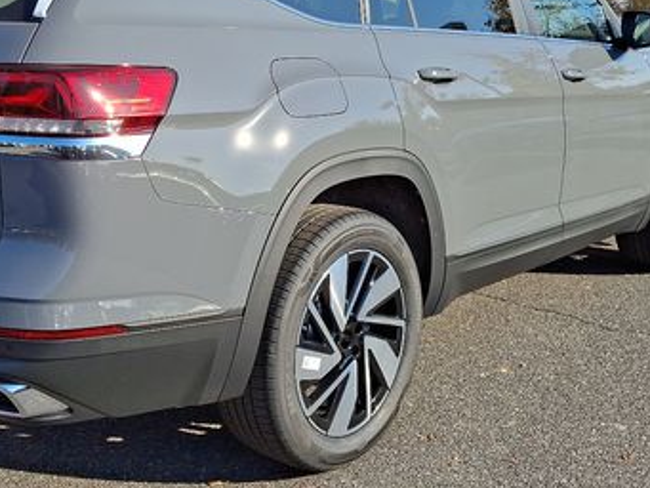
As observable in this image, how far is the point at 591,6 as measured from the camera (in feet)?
15.6

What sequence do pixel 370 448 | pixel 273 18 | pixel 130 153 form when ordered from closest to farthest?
1. pixel 130 153
2. pixel 273 18
3. pixel 370 448

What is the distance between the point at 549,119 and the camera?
4003mm

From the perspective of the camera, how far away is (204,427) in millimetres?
3487

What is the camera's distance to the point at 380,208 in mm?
3356

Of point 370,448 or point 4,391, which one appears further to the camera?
point 370,448

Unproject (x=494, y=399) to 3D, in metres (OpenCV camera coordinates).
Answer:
(0.65, 0.59, 3.75)

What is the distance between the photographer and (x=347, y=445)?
3.14 m

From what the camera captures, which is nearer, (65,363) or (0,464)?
(65,363)

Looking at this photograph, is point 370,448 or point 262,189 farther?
point 370,448

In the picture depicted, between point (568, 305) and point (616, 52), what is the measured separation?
51.1 inches

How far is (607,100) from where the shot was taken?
448 centimetres

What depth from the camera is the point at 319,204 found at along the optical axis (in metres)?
3.03

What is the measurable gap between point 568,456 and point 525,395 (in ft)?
1.67

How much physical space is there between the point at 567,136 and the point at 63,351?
259 centimetres

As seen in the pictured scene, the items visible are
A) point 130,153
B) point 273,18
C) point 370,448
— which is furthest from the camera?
point 370,448

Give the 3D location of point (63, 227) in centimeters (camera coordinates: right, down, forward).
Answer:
(-64, -4, 229)

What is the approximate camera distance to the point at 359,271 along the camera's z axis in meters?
3.11

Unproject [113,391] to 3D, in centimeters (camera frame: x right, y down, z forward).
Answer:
(-56, 39, 249)

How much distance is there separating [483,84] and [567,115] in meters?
0.74

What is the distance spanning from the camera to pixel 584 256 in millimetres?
5937

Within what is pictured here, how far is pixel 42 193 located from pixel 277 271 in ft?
2.48

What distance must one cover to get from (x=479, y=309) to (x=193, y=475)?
213 centimetres
